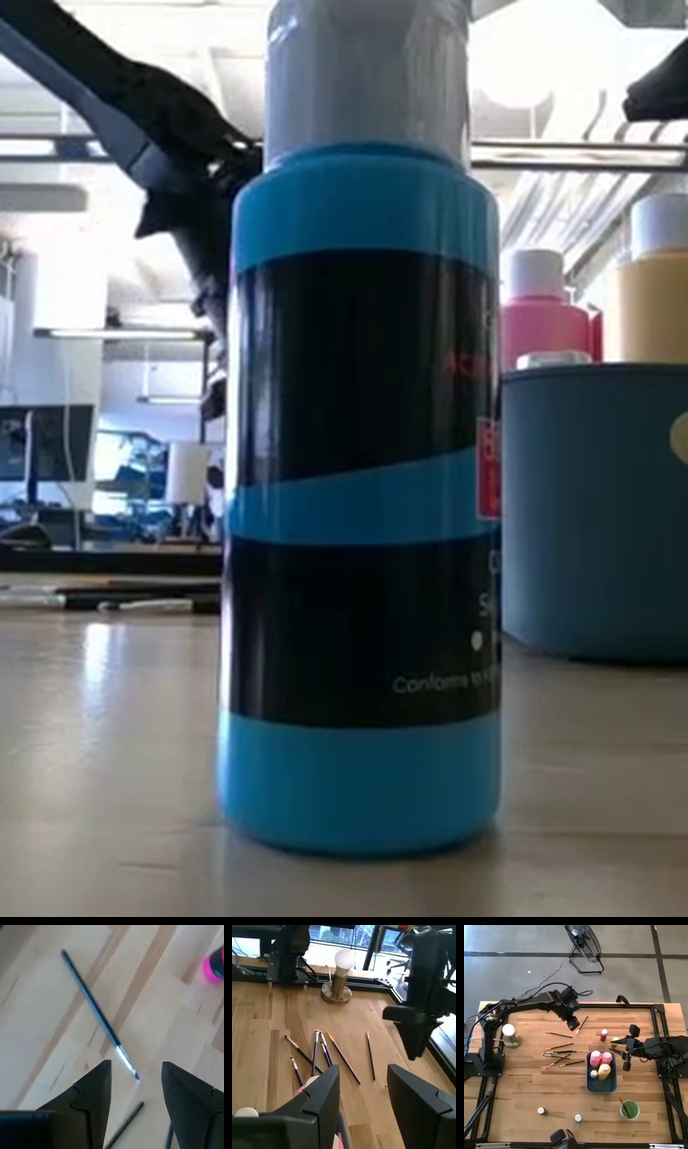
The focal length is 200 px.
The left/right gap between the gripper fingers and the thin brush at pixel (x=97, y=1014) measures 32 mm left.
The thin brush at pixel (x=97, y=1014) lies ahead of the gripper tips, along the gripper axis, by 91 mm.
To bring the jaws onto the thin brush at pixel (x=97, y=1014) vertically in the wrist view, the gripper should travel 12 mm up.
